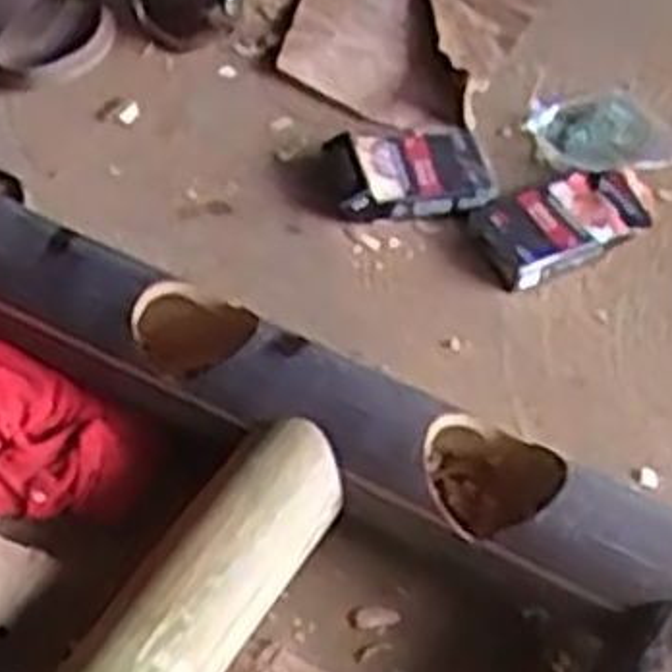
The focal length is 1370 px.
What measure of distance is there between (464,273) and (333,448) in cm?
20.6

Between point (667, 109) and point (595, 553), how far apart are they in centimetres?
39.7

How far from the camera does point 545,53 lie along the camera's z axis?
98.9 centimetres

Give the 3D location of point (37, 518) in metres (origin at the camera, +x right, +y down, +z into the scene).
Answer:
(-0.156, 0.095, 0.713)

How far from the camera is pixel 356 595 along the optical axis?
0.71 m

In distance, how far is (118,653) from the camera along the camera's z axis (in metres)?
0.62

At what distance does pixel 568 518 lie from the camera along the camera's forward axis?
0.66 metres

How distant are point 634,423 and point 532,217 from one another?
0.15 metres

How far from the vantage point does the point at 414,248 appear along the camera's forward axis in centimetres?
86.6

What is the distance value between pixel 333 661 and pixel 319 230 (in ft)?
0.94

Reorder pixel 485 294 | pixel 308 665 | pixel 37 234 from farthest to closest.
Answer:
pixel 485 294 → pixel 37 234 → pixel 308 665

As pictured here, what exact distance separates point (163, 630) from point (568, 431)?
0.28 metres

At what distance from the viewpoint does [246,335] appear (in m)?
0.73

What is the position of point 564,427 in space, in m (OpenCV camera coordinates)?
(0.132, 0.053, 0.793)

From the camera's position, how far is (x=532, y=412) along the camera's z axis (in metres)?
0.80

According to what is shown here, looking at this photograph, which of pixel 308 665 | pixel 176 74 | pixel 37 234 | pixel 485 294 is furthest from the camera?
pixel 176 74

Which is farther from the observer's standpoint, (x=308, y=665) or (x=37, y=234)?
(x=37, y=234)

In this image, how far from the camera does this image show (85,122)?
908mm

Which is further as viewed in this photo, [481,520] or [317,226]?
[317,226]

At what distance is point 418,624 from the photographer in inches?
28.04

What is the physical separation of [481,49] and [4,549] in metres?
0.51

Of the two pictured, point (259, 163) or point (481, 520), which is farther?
point (259, 163)

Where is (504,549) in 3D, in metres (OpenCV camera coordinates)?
(0.083, 0.105, 0.675)
